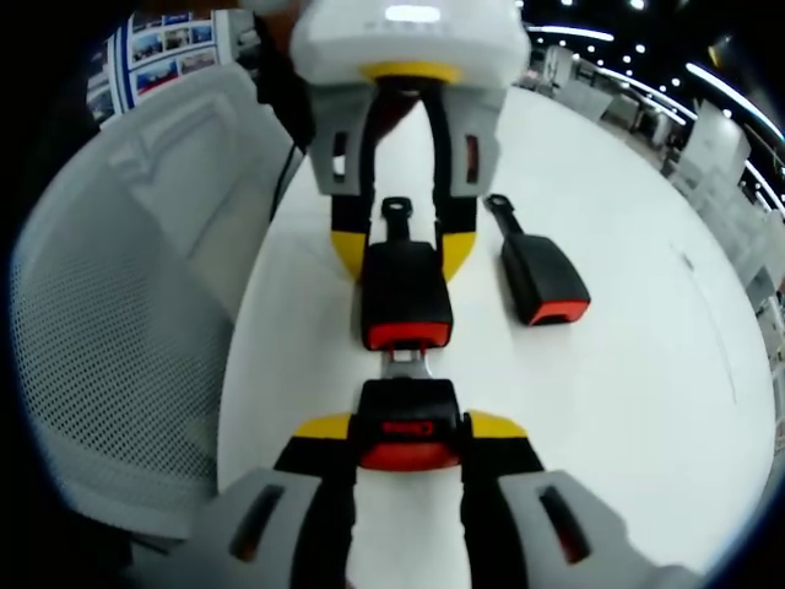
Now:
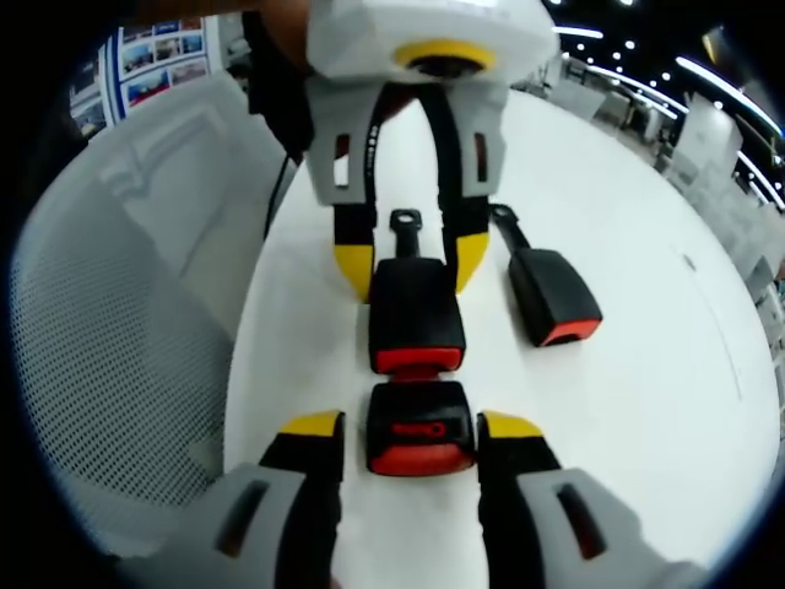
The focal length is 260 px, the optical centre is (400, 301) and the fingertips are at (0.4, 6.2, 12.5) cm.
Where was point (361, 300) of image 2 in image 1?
[355, 281]
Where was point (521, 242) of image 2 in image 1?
[515, 228]
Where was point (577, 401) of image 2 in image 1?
[564, 382]
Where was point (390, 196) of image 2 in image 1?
[389, 186]
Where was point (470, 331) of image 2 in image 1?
[460, 311]
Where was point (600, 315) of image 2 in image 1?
[588, 297]
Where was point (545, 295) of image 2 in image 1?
[533, 275]
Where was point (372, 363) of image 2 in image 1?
[364, 340]
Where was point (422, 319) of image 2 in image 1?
[411, 297]
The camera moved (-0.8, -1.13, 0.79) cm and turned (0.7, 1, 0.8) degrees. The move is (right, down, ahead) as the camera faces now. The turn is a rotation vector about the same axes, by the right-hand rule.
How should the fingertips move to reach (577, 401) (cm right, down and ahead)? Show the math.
Same point in image 1: (564, 382)
Lens distortion: too large to triangulate
Estimated depth ≈ 13.1 cm
Right of the camera ≈ 11.5 cm
Down from the camera ≈ 6.5 cm
From the fingertips = (right, down, depth) - fingertips = (11.5, 6.5, 13.1) - (0.4, 6.2, 12.5) = (11.1, 0.3, 0.6) cm
Is that point where the fingertips would close? no
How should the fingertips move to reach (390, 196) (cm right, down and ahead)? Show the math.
Same point in image 1: (389, 186)
Lens distortion: small
Without the rotation = (389, 186) rotated by (-0.7, -1, -0.8) degrees = (383, 190)
Disparity in x = 383 - 390 = -7 px, too small to triangulate
Estimated depth ≈ 25.2 cm
Right of the camera ≈ -1.0 cm
Down from the camera ≈ -10.7 cm
From the fingertips = (right, down, depth) - fingertips = (-1.0, -10.7, 25.2) - (0.4, 6.2, 12.5) = (-1.4, -16.9, 12.7) cm
Is that point where the fingertips would close? no
